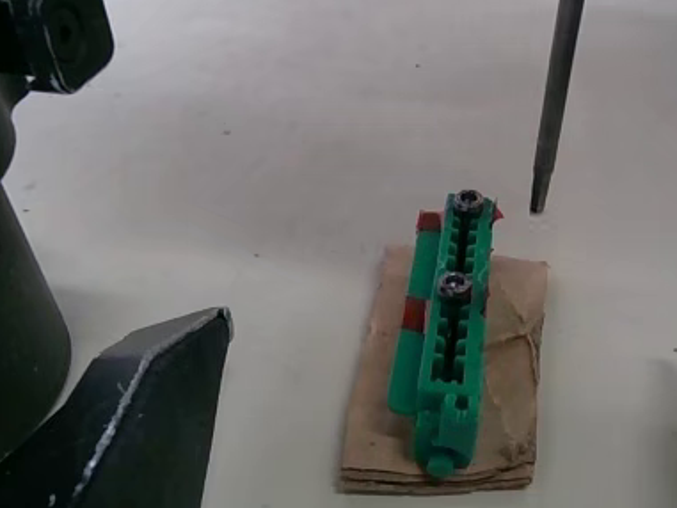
Estimate depth: the small green-and-tan box at <452, 345>.
About 9.6 centimetres from the camera.
please estimate depth for pixel <199, 169>
That's 15.0 centimetres.
hey which is further back, pixel <148, 434> or pixel <130, 135>
My answer is pixel <130, 135>.
Taking pixel <439, 167> as the closer one, how much farther is pixel <443, 13>?
Just about 5.8 centimetres.
What's the depth of pixel <109, 407> in this frame?
Looks like 6.8 centimetres.
